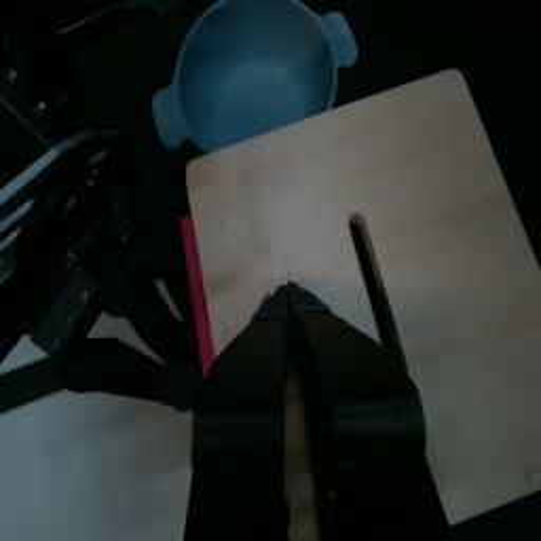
**Question:** Pick the nearer of the spot at x=463, y=480 and the spot at x=461, y=168.
**Answer:** spot at x=463, y=480

**Question:** I'd like the distance from the camera to the spot at x=383, y=127. Measure in millimeters.
**Answer:** 154

**Question:** What's the camera depth reading for the spot at x=482, y=206, in millimeters?
**Answer:** 146

**Question:** How much distance lies between the spot at x=277, y=187 and the spot at x=461, y=168, point to point, in millimeters?
**Answer:** 84

**Question:** For this image, determine the depth of the spot at x=277, y=187. Measure in millimeters.
**Answer:** 150

**Question:** How far is the spot at x=438, y=294 from where the picture was taken, in millimeters?
**Answer:** 140

